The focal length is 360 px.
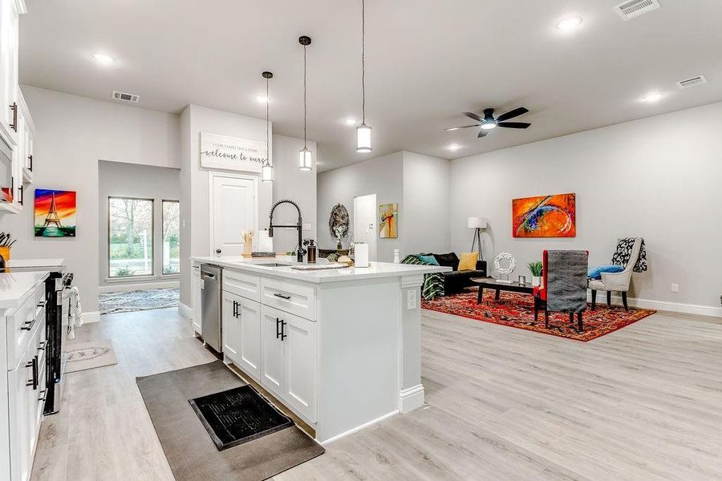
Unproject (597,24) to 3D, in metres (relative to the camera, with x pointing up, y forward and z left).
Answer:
(1.91, 3.22, -2.09)

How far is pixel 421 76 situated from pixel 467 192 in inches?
178

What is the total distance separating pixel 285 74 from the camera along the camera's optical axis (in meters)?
4.19

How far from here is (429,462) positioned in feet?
5.96

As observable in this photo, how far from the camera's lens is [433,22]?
3.19m

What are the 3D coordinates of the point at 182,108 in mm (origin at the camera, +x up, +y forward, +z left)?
(1915, 5285, 2590)

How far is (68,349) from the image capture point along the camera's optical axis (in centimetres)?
367

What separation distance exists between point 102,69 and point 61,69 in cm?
45

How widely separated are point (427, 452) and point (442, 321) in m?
3.04

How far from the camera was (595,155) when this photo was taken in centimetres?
624

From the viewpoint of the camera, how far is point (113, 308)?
5.93 metres

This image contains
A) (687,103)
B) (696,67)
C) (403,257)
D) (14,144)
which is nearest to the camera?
(14,144)

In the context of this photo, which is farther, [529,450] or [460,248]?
[460,248]

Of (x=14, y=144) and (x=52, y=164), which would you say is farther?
(x=52, y=164)

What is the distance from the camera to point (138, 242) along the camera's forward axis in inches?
328

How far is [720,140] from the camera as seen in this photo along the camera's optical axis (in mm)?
5031

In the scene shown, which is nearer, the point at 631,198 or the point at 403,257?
the point at 631,198

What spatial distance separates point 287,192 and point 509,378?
4.78 metres

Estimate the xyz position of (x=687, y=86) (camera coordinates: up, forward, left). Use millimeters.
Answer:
(1906, 4496, -4026)

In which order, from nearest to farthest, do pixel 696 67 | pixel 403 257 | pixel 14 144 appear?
pixel 14 144
pixel 696 67
pixel 403 257

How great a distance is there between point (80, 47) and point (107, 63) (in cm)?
33

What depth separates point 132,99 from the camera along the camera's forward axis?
490 cm

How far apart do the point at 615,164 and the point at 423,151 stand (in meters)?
3.47
